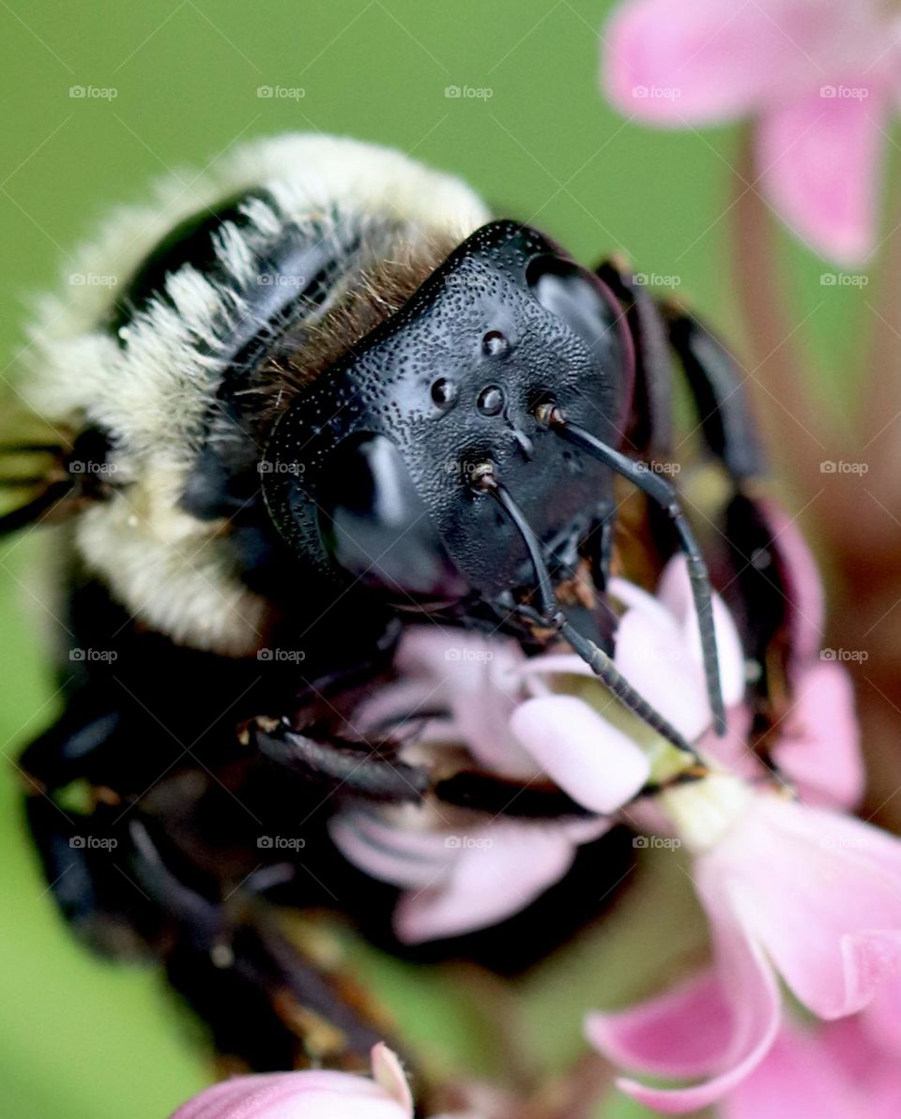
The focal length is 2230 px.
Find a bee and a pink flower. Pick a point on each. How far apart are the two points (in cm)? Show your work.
Bee: pixel (315, 532), depth ≈ 3.0 cm
Pink flower: pixel (505, 748), depth ≈ 3.4 cm
Difference across the image ≈ 0.4 cm
Depth difference = 3.4 - 3.0 = 0.4 cm
Total distance = sqrt(difference across the image^2 + depth difference^2) = sqrt(0.4^2 + 0.4^2) = 0.6 cm
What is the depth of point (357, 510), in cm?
2.9
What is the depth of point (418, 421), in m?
0.029
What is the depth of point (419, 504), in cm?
2.9
